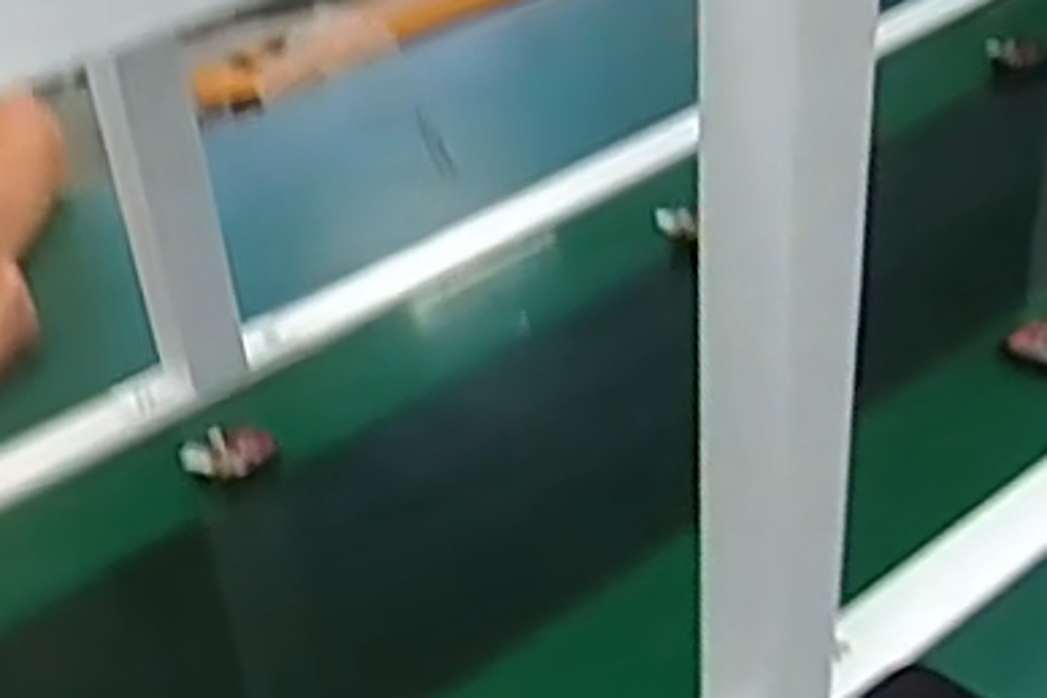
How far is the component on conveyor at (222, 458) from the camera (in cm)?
84.3
